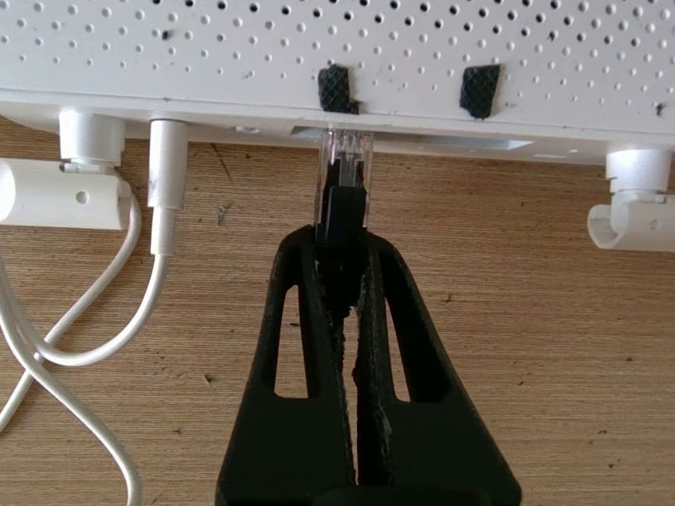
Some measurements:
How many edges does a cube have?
Twelve edges
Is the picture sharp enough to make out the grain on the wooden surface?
Yes, the wood grain is visible, though the image is a little soft.
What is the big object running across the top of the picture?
It is a white device with a perforated casing that looks like a router.
I want to know how far the point at <527, 311> is from the router near <293, 51>. (Unit: m) A rough figure will do.
0.11 metres
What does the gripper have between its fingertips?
A clear plastic connector
